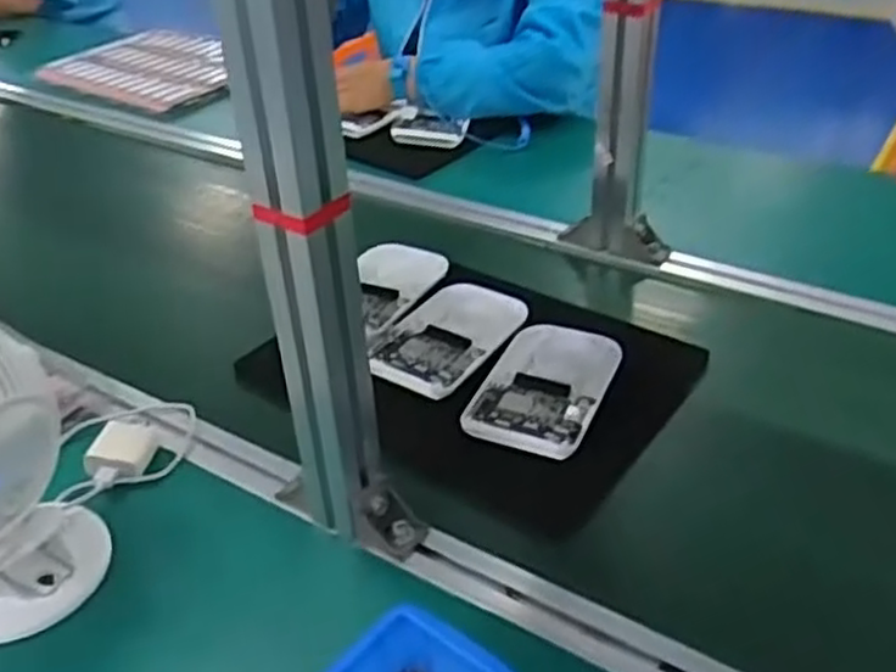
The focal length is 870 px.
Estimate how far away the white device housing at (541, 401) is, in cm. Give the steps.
Opposite edges: (573, 328), (512, 448)
Actual size ≈ 11.1 cm
Size in pixels = √((573 - 512)² + (448 - 328)²) = 135 px
Depth = focal length × actual size / size in pixels = 870 × 11.1 / 135 = 71.5 cm
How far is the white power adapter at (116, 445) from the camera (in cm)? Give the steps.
Opposite edges: (87, 449), (157, 449)
Actual size ≈ 5.5 cm
Size in pixels = 157 - 87 = 70 px
Depth = focal length × actual size / size in pixels = 870 × 5.5 / 70 = 68.4 cm
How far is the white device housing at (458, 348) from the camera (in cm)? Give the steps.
Opposite edges: (395, 385), (494, 290)
Actual size ≈ 12.3 cm
Size in pixels = √((494 - 395)² + (385 - 290)²) = 137 px
Depth = focal length × actual size / size in pixels = 870 × 12.3 / 137 = 78.1 cm
